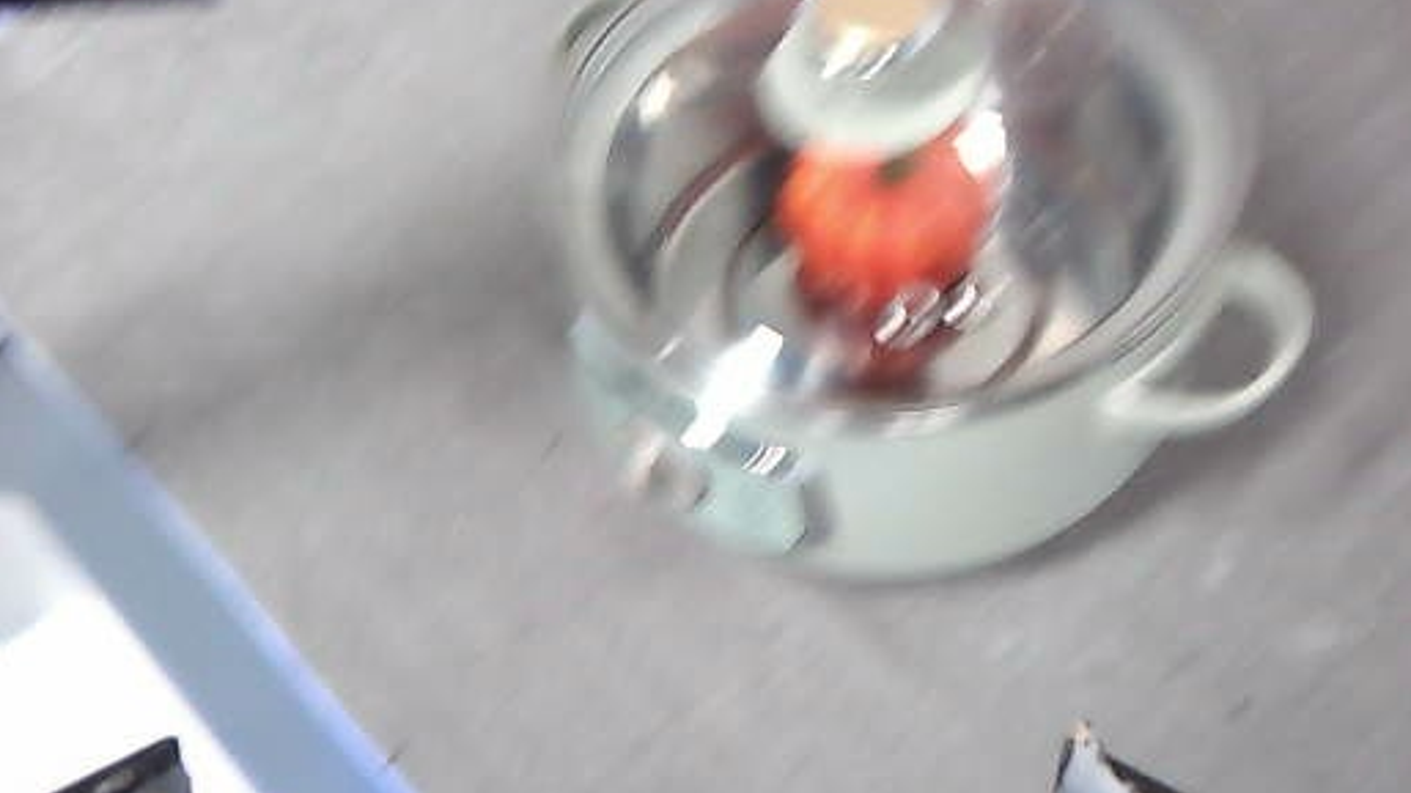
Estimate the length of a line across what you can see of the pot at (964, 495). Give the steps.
True span ~ 24.0 cm
Opposite edges: (578, 362), (1227, 99)
Span in the image = sqrt((1227 - 578)**2 + (362 - 99)**2) = 700 px
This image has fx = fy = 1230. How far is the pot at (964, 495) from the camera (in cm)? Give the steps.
Depth = focal length * true span / span in the image = 1230 * 24.0 / 700 = 42.2 cm
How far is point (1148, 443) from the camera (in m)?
0.456
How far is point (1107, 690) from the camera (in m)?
0.475
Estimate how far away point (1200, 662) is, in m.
0.473
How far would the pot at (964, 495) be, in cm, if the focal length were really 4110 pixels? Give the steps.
Depth = focal length * true span / span in the image = 4110 * 24.0 / 700 = 140.9 cm
